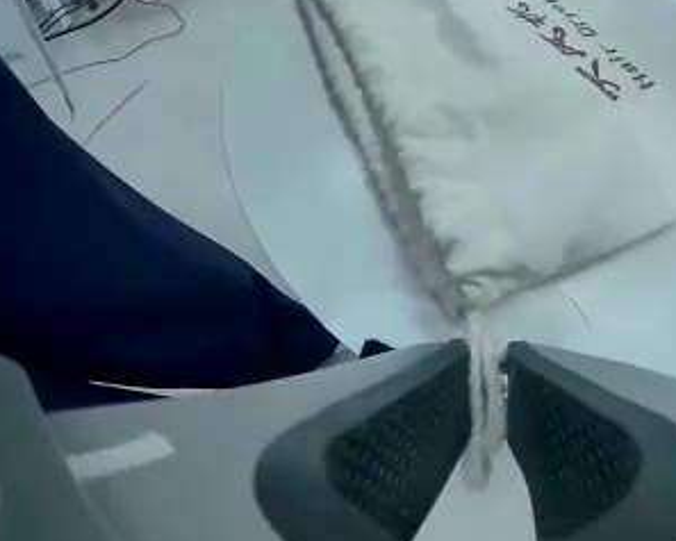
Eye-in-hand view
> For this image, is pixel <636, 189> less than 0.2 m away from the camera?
yep
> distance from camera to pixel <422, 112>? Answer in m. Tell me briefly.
It's 0.129 m away.
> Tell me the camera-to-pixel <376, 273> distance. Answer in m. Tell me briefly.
Around 0.133 m.
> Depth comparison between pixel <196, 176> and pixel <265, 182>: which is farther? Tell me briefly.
That would be pixel <196, 176>.
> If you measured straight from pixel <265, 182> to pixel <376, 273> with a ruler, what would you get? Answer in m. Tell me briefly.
They're about 0.065 m apart.
